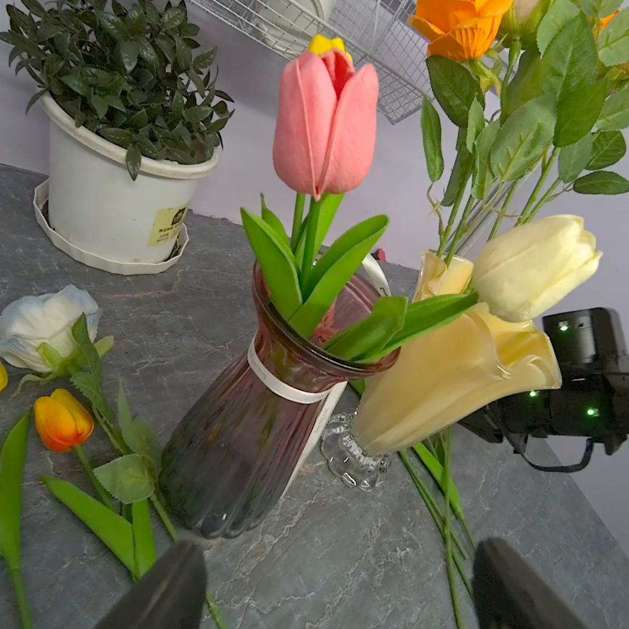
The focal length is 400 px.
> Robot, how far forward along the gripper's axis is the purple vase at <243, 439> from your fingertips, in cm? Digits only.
14.6
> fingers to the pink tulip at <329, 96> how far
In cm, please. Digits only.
12.8
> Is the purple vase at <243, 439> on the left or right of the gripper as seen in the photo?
left
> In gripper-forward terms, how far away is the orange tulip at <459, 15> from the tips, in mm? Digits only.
269
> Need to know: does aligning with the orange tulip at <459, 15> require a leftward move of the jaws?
no
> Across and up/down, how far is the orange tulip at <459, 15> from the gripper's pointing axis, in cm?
right: 8.6, up: 14.8
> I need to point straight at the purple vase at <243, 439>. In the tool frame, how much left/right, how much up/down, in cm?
left: 6.0, down: 9.1
